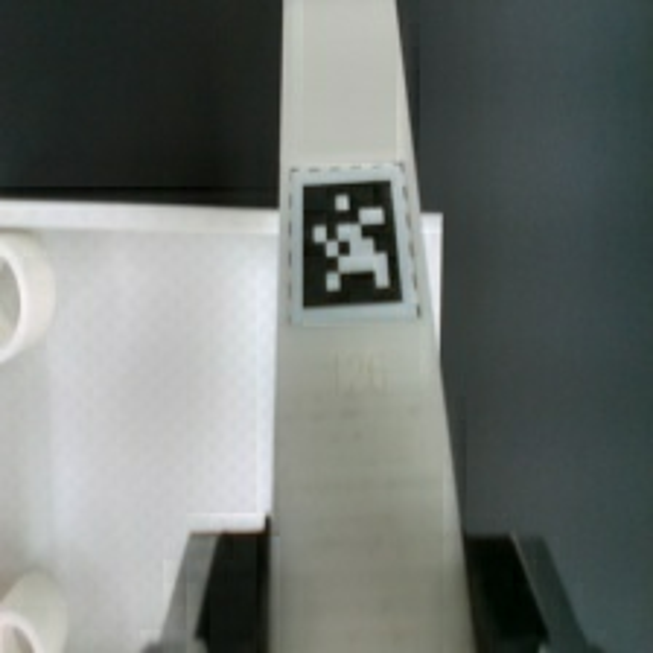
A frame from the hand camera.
Input: Please determine how far apart the spot at pixel 257,365 and the spot at pixel 126,220 are. Report lengths in metres. Just the number.
Output: 0.077
Input: Please determine how far apart the spot at pixel 214,330 and the spot at pixel 120,616 are. Report lengths in metres. Just the number.
Output: 0.101
Input: Please determine how far apart the spot at pixel 549,339 and the spot at pixel 77,80 are. Report lengths in metres. Just the number.
Output: 0.264
Input: From where this photo was taken, how far away is the spot at pixel 549,339, in metres? Just the number.
Output: 0.261
Input: Report the depth value at the spot at pixel 214,508. Report lengths in metres. Just the number.
Output: 0.250
